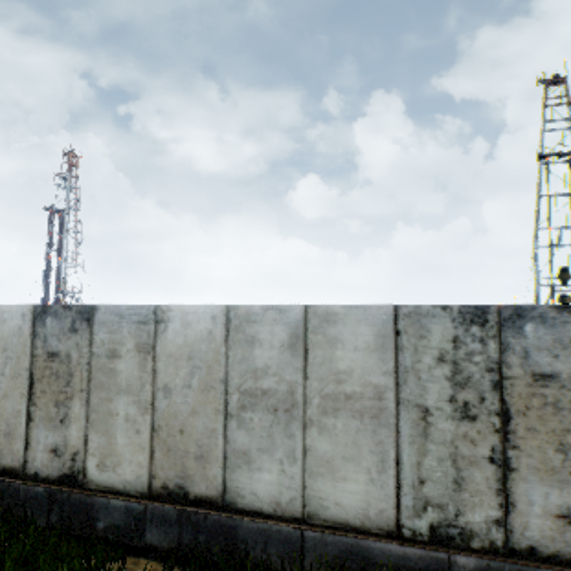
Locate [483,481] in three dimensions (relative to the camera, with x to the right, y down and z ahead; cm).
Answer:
(234, 237, 748)

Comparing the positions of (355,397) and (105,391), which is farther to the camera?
(105,391)

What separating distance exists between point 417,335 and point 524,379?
1311mm

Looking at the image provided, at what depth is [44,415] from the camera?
31.3 feet

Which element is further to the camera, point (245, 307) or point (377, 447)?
point (245, 307)

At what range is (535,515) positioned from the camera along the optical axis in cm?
729

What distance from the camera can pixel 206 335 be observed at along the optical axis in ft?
28.8

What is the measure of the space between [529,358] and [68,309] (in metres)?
6.92

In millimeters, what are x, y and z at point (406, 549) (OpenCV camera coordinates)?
(1460, 3293, 7627)

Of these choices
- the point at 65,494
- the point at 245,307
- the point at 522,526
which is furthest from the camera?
the point at 65,494

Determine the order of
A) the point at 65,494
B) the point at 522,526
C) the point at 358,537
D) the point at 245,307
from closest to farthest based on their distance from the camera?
the point at 522,526 → the point at 358,537 → the point at 245,307 → the point at 65,494

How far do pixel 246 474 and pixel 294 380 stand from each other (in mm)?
1505

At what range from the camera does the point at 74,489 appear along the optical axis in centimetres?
920

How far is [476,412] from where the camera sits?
24.9ft

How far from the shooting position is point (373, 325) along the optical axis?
8057 mm

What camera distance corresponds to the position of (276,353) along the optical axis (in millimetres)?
8427

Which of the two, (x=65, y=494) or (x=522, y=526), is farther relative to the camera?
(x=65, y=494)

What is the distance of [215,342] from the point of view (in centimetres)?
872

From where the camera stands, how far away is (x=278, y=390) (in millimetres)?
8366

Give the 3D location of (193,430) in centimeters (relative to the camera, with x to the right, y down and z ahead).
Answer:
(-140, 216, 869)

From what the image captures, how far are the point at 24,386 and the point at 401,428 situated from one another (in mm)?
6249

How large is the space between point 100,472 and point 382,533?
14.3ft

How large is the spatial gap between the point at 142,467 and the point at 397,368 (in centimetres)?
414
